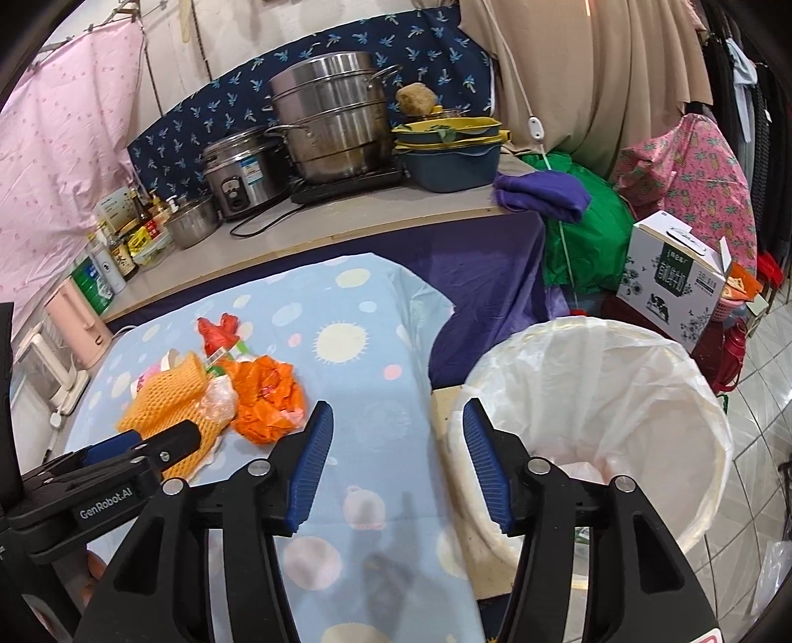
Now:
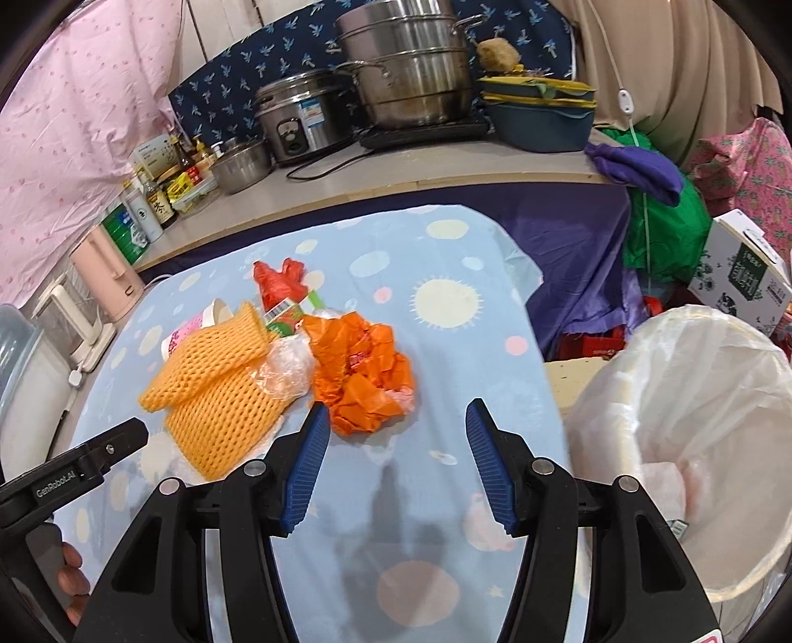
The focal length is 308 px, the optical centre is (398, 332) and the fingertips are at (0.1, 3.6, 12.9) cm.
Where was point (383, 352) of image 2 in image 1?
[284, 384]
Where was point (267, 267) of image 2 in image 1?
[208, 322]
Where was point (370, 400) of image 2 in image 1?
[268, 416]
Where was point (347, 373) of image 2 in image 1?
[257, 400]
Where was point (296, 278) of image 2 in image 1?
[231, 330]
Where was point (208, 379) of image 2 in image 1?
[165, 409]
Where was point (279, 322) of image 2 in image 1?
[216, 365]
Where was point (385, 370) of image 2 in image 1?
[285, 397]
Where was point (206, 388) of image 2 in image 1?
[164, 416]
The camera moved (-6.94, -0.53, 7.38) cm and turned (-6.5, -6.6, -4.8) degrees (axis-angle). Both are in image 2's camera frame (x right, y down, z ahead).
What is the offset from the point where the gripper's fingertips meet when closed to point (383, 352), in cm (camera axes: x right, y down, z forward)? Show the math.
Match in image 1: (284, 384)
Lens distortion: too large to triangulate
Estimated depth ≈ 22.2 cm
Right of the camera = (x - centre x) · depth / focal length = (383 - 398) · 22.2 / 308 = -1.1 cm
Down from the camera = (y - centre y) · depth / focal length = (352 - 332) · 22.2 / 308 = 1.4 cm
From the fingertips = (right, down, depth) - fingertips = (-1.1, 1.4, 22.2) - (0.1, 3.6, 12.9) = (-1.2, -2.2, 9.3) cm
Between the fingers? no
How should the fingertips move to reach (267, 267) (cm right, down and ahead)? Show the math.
Match in image 1: (208, 322)
Lens distortion: too large to triangulate
Estimated depth ≈ 31.3 cm
Right of the camera ≈ -14.4 cm
Down from the camera ≈ -7.2 cm
From the fingertips = (right, down, depth) - fingertips = (-14.4, -7.2, 31.3) - (0.1, 3.6, 12.9) = (-14.5, -10.8, 18.4) cm
Between the fingers? no
